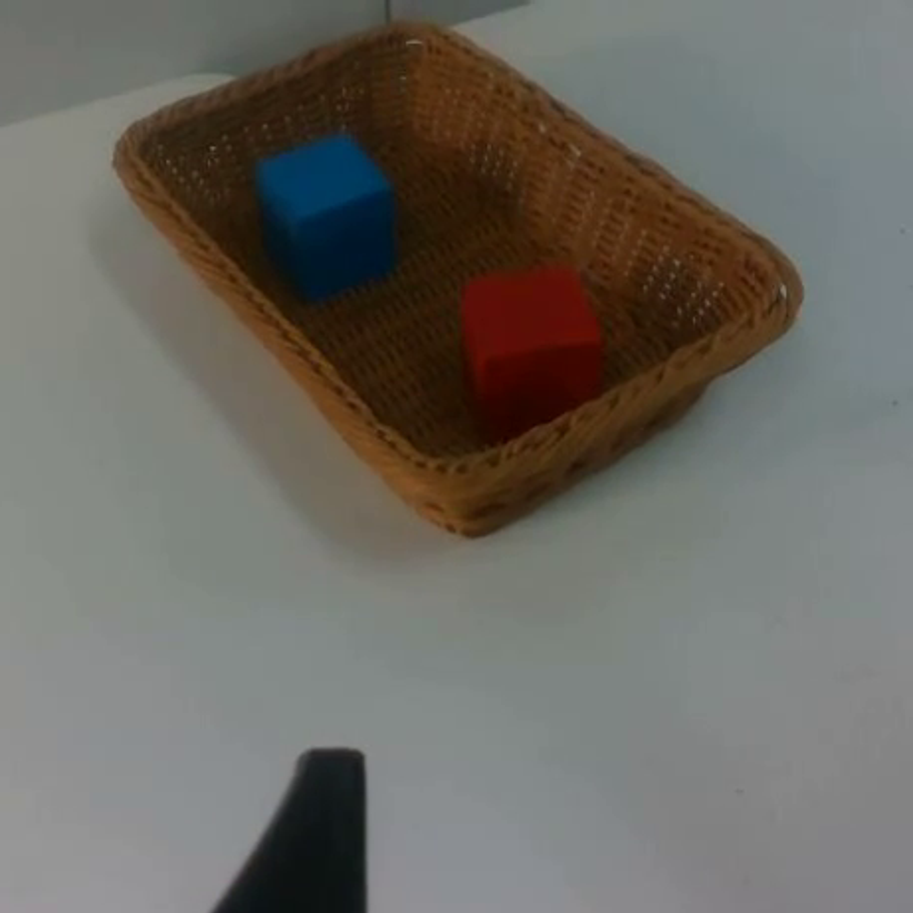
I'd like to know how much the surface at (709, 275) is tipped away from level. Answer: 74°
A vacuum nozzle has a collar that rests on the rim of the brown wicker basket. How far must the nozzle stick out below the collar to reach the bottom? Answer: 5.6 centimetres
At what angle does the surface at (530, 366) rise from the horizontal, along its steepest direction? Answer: 86°
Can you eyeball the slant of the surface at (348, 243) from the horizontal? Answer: 89°
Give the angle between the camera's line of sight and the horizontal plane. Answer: 48°
